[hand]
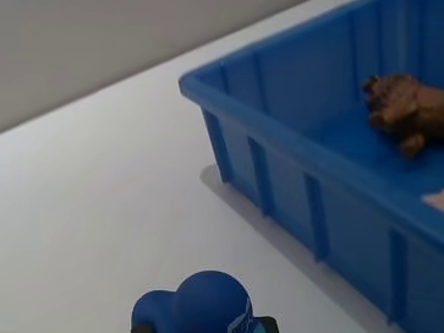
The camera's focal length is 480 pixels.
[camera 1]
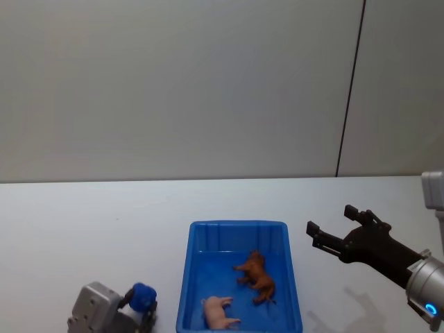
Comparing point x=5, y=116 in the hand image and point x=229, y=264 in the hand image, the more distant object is point x=5, y=116 in the hand image.
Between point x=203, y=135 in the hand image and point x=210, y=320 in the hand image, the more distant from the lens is point x=203, y=135 in the hand image.
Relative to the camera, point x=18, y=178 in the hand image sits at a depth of fourteen inches.
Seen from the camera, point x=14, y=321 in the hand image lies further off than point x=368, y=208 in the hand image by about three inches.
